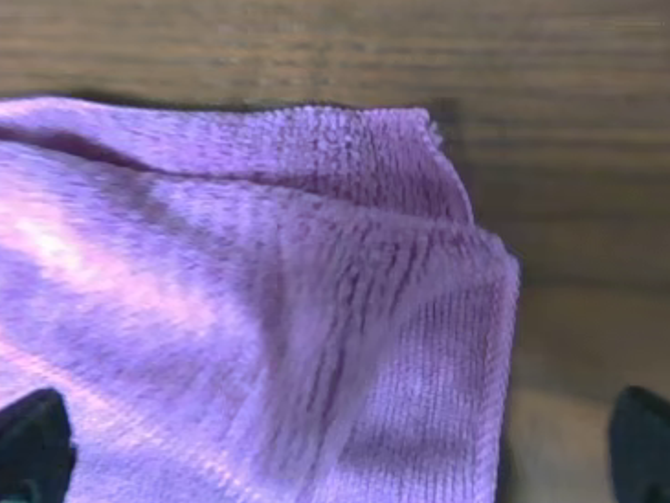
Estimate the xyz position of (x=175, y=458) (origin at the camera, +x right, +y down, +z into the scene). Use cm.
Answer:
(-4.1, 5.3, 15.5)

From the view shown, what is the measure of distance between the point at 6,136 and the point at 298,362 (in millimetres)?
117

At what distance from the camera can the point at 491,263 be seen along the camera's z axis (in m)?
0.147

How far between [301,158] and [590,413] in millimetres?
96

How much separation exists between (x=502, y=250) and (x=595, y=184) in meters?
0.029

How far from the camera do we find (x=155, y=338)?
0.524 ft

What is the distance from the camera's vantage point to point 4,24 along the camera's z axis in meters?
0.194

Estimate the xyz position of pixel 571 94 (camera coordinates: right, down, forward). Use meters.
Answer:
(0.062, -0.041, 0.153)

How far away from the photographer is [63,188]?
164 mm

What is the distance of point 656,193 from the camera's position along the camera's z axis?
0.147 meters

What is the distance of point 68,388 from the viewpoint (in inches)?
6.42

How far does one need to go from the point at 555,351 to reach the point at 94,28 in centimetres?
16.7

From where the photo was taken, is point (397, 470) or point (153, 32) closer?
point (397, 470)

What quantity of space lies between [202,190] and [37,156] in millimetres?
51

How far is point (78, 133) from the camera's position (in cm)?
17.5

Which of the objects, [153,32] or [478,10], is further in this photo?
[153,32]

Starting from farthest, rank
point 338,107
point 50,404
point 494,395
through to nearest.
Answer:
point 338,107, point 494,395, point 50,404

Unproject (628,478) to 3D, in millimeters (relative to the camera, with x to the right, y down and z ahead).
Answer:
(43, 33, 89)

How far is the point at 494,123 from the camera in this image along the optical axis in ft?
0.514

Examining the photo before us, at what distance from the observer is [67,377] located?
0.163m

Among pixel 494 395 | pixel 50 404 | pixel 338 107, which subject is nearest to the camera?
pixel 50 404

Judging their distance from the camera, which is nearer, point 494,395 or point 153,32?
point 494,395

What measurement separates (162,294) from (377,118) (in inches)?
2.93
